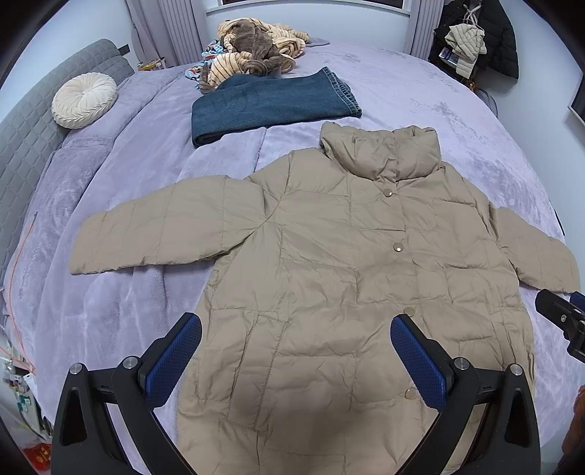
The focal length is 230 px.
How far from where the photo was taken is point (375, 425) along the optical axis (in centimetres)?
19.3

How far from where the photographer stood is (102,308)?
281 millimetres

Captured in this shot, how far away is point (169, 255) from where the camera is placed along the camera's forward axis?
0.293 meters

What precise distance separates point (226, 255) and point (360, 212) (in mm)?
214

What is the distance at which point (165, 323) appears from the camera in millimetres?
286

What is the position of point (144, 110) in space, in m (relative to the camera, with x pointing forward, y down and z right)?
(0.549, -0.489, -0.523)

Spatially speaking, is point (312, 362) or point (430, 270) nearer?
point (312, 362)

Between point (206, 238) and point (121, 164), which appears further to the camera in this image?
point (121, 164)

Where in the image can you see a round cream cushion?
(84,100)

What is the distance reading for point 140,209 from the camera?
35.1cm

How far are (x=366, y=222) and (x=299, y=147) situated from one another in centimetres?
22.5

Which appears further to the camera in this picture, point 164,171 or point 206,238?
point 164,171

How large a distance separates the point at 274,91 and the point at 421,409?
739 millimetres

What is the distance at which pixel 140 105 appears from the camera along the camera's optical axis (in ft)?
2.298

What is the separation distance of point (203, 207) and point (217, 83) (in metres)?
0.503

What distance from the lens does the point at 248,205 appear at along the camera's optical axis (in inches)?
13.40

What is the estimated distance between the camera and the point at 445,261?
0.295m

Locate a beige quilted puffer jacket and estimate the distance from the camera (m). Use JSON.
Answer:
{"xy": [329, 263], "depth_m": 0.303}

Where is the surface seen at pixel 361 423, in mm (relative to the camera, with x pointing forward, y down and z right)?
(197, 198, 76)

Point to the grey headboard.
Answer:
(36, 120)
